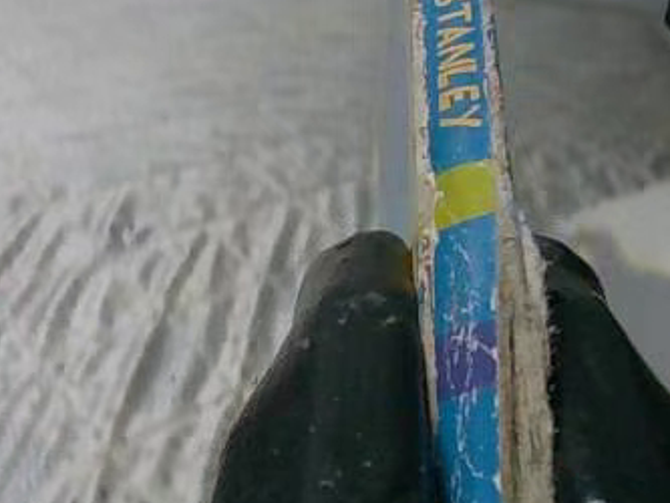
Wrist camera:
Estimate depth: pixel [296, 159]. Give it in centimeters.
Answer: Pixel [296, 159] sits about 85.5 centimetres away.
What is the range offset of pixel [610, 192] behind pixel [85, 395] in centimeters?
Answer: Around 29.7 centimetres deeper.
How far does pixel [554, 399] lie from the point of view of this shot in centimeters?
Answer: 6.4 centimetres, roughly.
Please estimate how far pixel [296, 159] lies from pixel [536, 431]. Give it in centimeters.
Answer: The distance is about 80.3 centimetres.
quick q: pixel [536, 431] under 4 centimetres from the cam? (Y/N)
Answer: N
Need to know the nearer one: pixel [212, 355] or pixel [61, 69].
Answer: Pixel [212, 355] sits closer.
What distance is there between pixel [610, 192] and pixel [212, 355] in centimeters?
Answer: It's about 48.8 centimetres.
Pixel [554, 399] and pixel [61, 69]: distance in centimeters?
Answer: ~99.3 centimetres
